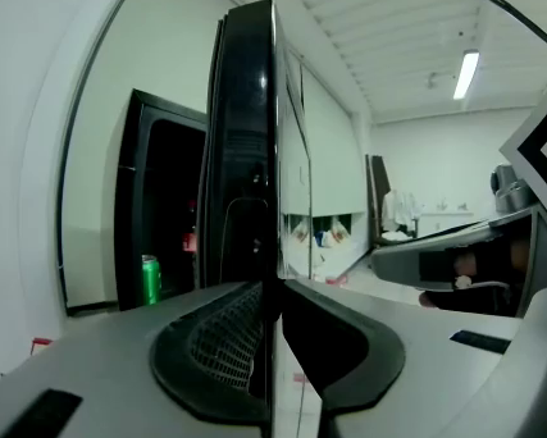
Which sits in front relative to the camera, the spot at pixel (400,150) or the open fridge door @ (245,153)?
It looks like the open fridge door @ (245,153) is nearer.
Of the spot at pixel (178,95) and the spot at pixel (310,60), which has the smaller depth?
The spot at pixel (178,95) is closer to the camera.
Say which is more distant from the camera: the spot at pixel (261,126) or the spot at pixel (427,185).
Probably the spot at pixel (427,185).
